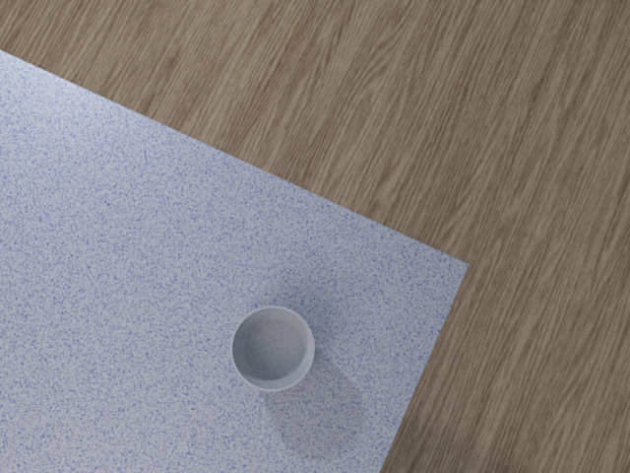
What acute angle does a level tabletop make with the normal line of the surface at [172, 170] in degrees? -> About 90°
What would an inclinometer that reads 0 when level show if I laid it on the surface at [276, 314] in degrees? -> About 77°
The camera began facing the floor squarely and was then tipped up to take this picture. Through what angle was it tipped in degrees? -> About 11°
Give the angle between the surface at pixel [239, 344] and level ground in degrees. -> About 77°
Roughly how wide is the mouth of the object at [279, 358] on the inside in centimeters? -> About 11.2cm
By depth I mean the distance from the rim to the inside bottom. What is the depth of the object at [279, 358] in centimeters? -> About 5.5cm
